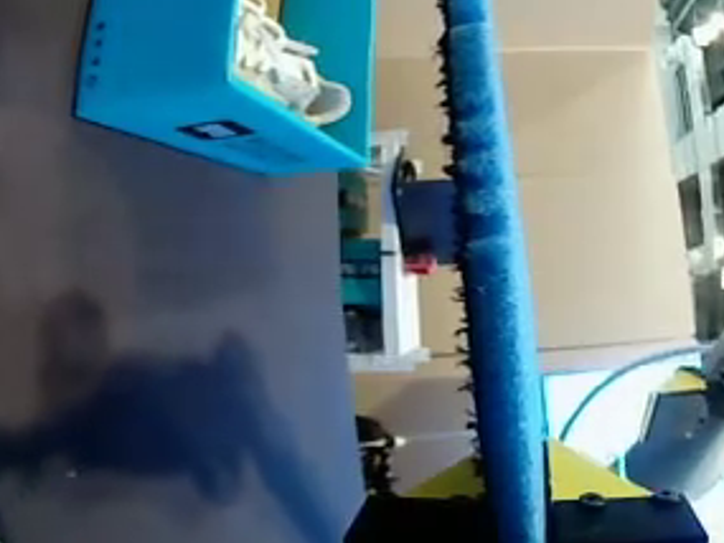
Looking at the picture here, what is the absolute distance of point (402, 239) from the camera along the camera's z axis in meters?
1.836

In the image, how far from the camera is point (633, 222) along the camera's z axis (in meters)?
2.190

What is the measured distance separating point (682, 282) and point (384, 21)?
1.933 meters

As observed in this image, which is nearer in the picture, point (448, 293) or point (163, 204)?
point (163, 204)

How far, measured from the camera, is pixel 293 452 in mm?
721

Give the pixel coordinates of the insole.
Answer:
(491, 275)

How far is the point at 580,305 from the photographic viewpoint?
7.192ft

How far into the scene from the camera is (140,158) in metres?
0.436

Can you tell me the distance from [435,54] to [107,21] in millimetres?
2518

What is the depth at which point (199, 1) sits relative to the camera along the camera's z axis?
31.4 cm

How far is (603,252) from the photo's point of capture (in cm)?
220.6

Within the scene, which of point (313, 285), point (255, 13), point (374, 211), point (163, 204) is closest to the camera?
point (255, 13)

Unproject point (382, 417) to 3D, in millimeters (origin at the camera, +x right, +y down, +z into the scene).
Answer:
(66, 631, 2294)

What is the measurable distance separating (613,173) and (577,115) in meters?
0.351

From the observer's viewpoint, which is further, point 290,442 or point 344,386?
point 344,386

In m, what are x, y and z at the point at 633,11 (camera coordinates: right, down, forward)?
(1.278, -1.313, 2.190)

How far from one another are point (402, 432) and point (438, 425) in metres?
0.158

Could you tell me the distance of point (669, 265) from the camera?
2.094 m
